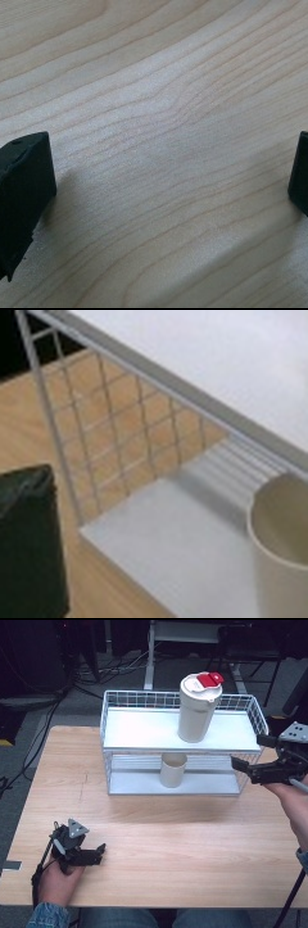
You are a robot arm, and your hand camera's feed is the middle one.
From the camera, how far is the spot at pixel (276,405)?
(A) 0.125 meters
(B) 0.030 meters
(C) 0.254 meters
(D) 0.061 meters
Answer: C
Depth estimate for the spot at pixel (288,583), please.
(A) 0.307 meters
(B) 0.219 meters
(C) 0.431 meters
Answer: A
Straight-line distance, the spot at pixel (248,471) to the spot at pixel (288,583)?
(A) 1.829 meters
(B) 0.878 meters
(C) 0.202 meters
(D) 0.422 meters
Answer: C
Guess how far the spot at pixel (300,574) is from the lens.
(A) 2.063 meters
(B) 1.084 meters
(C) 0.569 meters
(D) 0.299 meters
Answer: D
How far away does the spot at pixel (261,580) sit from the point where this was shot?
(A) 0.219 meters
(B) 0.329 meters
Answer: B
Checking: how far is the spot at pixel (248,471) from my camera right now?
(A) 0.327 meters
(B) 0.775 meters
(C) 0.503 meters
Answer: C
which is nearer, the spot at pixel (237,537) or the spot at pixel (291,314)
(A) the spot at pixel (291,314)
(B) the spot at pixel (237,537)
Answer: A
